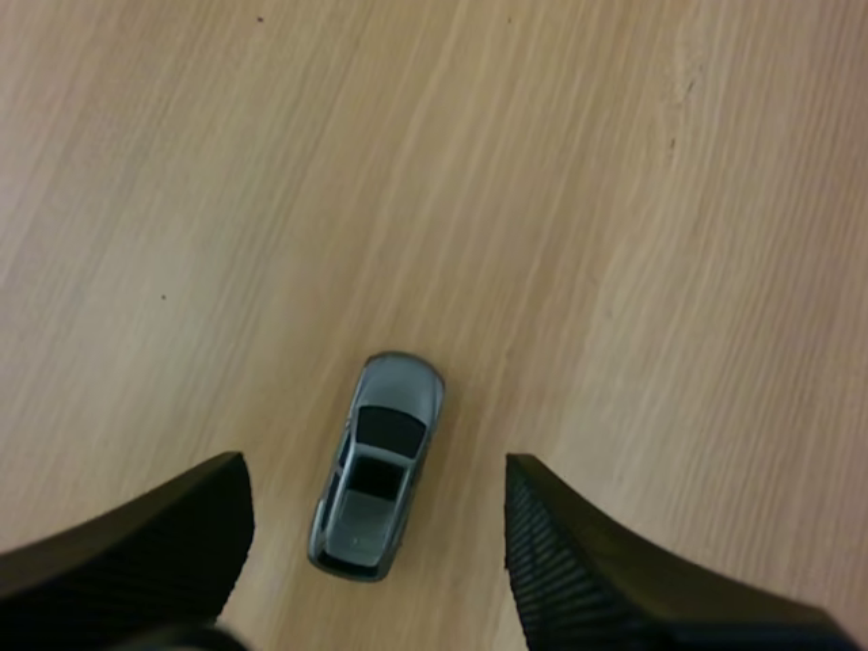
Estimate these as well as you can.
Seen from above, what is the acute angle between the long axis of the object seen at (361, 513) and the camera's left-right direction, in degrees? 72°
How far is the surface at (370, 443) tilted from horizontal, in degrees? 16°
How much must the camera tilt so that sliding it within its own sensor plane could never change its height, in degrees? 7°
